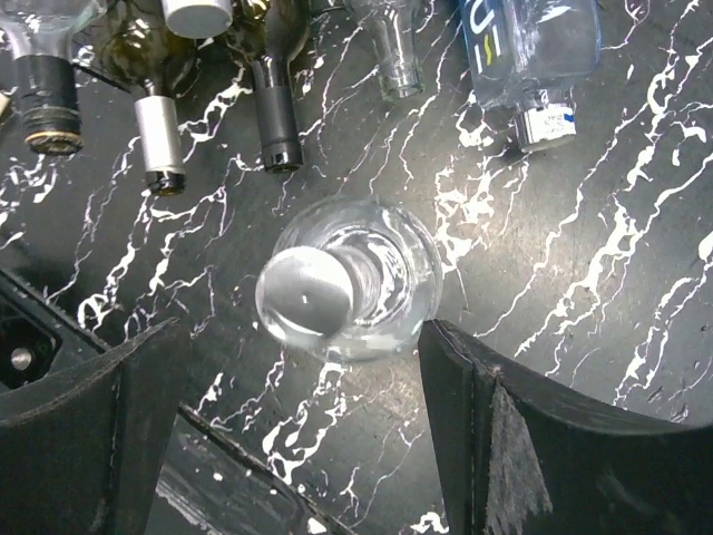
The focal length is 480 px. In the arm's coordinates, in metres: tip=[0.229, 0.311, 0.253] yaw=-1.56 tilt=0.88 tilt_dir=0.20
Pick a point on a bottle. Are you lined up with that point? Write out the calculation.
Bottle: at (535, 38)
Where the gripper would land if lowered vertically: (307, 328)
Error right in the image ≈ 0.098 m
Error up in the image ≈ 0.150 m
Image right, in the arm's axes = (cos(yaw), sin(yaw)) = (cos(-1.56), sin(-1.56)) = (0.011, -1.000)
Image up, in the arm's axes = (-sin(yaw), cos(yaw)) = (1.000, 0.011)
Move = error right × image right + error up × image up = 0.098 × (0.011, -1.000) + 0.150 × (1.000, 0.011) = (0.151, -0.096) m
Target = tip + move = (0.229, 0.311) + (0.151, -0.096) = (0.380, 0.215) m
Length of the move = √(0.151² + (-0.096)²) = 0.179 m
Lined up (within 0.02 m)? 0.179 ≥ 0.02, so no
